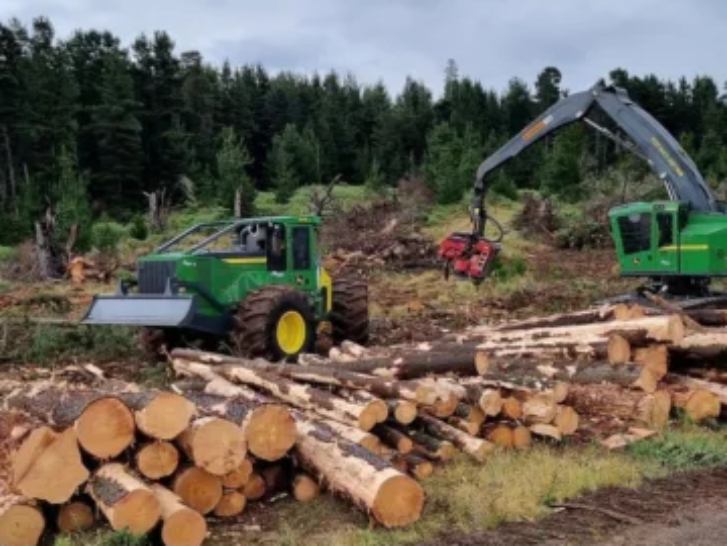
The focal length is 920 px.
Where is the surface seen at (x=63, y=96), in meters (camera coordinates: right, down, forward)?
(-17.16, -10.12, 52.26)

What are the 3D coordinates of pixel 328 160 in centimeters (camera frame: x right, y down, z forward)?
(-251, -800, 6517)

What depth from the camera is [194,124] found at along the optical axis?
5863 centimetres

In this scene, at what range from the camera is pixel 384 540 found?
599 cm

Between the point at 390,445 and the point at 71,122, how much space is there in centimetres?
4785

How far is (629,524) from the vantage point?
6.19 m

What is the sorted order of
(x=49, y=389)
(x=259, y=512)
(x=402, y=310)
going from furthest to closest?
(x=402, y=310), (x=49, y=389), (x=259, y=512)

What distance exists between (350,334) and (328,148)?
52.3 meters

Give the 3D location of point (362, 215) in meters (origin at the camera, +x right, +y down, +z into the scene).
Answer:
(-0.03, -2.09, 33.17)

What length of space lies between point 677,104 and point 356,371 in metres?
68.9

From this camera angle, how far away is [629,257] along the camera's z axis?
46.2 ft

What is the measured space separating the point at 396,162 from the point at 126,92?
20313 mm

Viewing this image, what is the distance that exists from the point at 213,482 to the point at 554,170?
42.0 meters

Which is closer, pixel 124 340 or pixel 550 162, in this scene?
pixel 124 340

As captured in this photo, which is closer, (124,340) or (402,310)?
(124,340)

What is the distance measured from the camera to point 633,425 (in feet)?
29.0

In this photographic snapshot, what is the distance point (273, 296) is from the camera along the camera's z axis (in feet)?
40.4

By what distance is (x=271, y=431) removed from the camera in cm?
697

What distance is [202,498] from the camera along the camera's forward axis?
6597 mm

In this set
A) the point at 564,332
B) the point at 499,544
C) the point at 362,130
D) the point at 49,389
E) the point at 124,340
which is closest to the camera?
the point at 499,544

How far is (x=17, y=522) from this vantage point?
606 centimetres

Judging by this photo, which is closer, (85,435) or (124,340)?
(85,435)

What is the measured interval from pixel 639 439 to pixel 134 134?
4840cm
